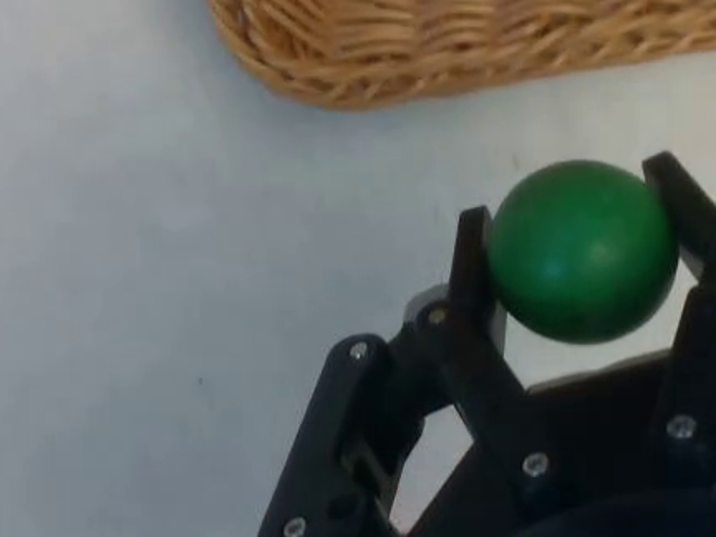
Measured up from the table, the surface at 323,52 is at 53 mm.
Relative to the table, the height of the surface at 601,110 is 0 mm.
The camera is 352 mm above the table.
